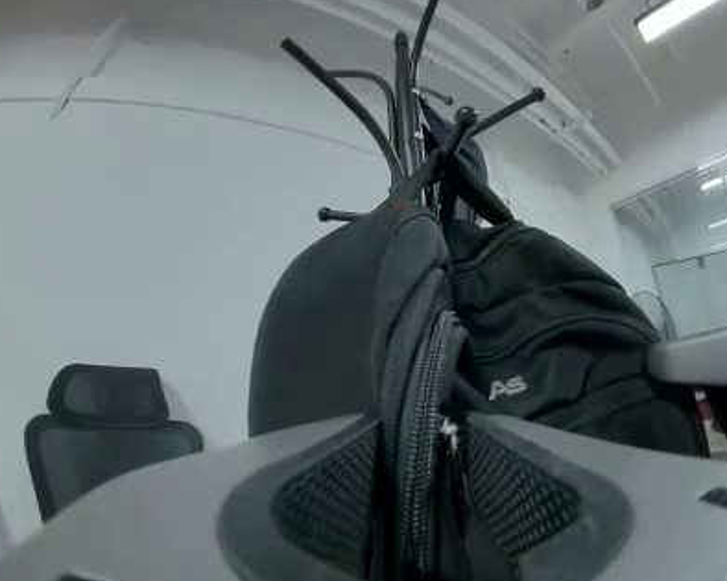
Input: what depth is the point at [545, 163] at
(in metres)
Output: The camera is 2.21 metres from the point at [545, 163].
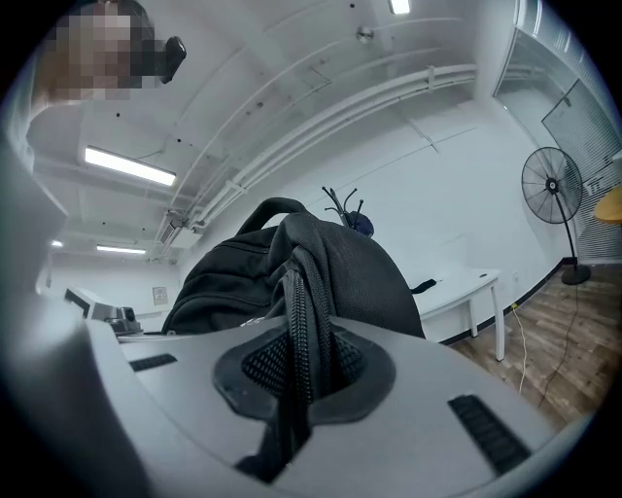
Input: what depth is the point at [224, 133] at
(in metres)
Output: The camera is 1.89 metres from the point at [224, 133].
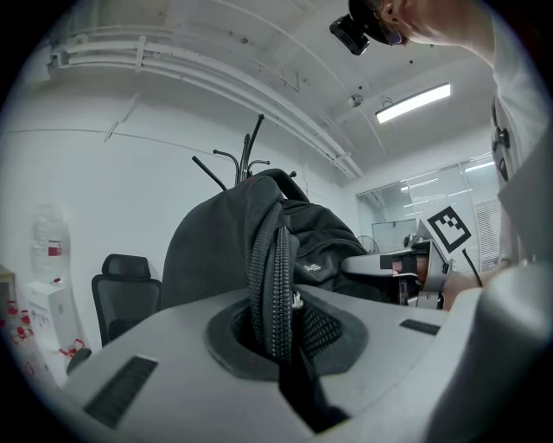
Input: what depth is the point at [350, 280] at
(in metres)
Output: The camera is 0.16 metres from the point at [350, 280].
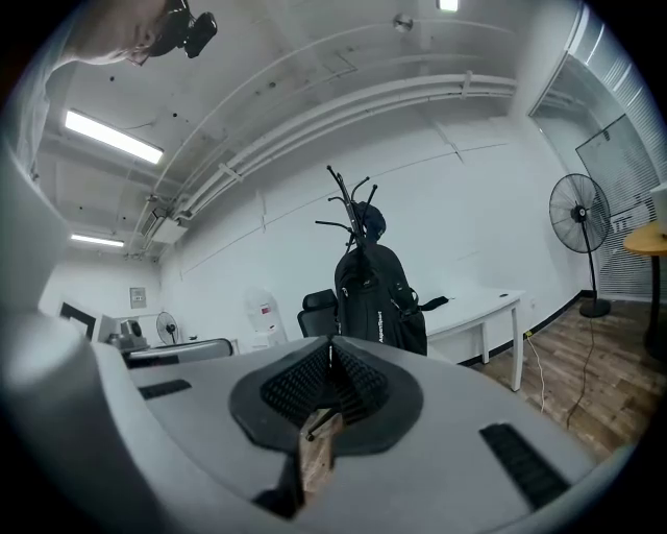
Input: what depth is the point at [324, 116] at
(in metres)
Output: The camera is 1.27 metres from the point at [324, 116].
